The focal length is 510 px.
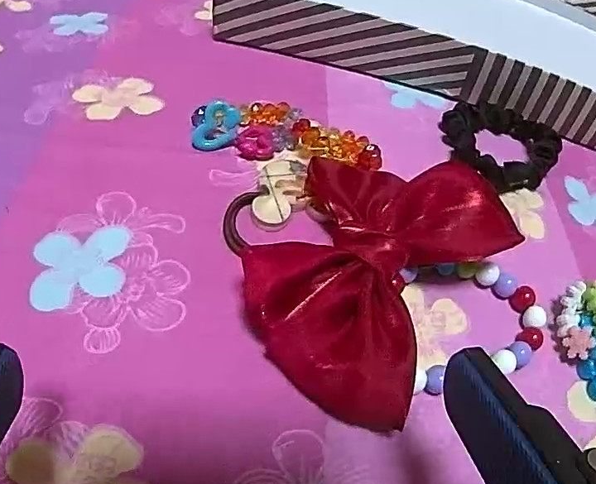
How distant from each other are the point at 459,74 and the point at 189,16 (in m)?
0.169

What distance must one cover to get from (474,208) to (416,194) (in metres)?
0.022

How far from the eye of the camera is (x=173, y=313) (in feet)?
0.539

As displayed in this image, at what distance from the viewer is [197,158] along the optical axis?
213 mm

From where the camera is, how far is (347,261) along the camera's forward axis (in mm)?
166

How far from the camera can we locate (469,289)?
191 mm

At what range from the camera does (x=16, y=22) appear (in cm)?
27.1

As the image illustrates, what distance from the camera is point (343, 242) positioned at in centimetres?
17.4

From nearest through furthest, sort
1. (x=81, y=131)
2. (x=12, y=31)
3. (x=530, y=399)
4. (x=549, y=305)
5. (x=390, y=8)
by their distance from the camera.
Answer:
(x=530, y=399)
(x=549, y=305)
(x=81, y=131)
(x=12, y=31)
(x=390, y=8)

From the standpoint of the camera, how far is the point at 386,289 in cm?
16.1

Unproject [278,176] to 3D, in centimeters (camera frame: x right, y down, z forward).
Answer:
(-0.8, -2.6, 20.6)

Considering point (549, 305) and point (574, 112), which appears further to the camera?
point (574, 112)

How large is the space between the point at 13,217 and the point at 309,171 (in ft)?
0.389

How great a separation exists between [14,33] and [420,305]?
0.916 ft

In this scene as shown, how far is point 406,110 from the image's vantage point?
0.260 metres

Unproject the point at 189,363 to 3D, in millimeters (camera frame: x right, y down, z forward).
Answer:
(-33, 38, 154)

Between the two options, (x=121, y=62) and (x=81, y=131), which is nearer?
(x=81, y=131)

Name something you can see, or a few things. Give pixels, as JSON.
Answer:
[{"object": "black scrunchie", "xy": [500, 145]}, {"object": "bead string", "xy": [496, 327]}, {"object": "hair tie", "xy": [264, 211]}]
